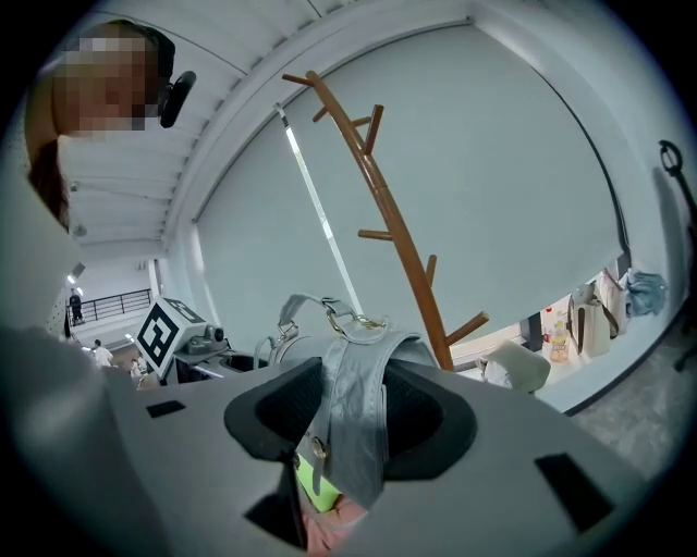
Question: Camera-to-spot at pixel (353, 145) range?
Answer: 282 millimetres.

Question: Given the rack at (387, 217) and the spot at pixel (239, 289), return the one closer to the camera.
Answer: The rack at (387, 217).

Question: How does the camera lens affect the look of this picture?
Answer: Strong fisheye distortion with dark corners

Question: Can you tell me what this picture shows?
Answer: A fisheye view from a gripper shows a grey handbag in front of a wooden coat stand, with a large pale blind behind it and a person with a blurred-out face at the upper left.

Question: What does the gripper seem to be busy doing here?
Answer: Handling a grey handbag

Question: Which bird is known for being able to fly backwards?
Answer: The hummingbird

